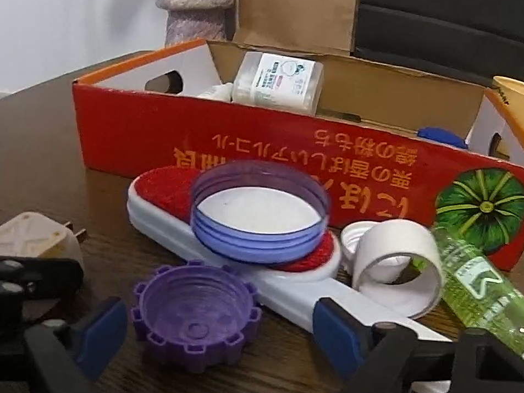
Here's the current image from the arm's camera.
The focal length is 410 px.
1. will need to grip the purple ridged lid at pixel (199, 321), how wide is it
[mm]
52 mm
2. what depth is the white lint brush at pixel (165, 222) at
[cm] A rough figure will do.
21 cm
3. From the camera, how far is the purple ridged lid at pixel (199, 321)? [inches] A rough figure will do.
7 in
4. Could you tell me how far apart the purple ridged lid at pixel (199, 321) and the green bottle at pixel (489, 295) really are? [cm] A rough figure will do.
14 cm
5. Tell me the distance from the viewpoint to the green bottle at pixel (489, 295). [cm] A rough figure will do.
16 cm
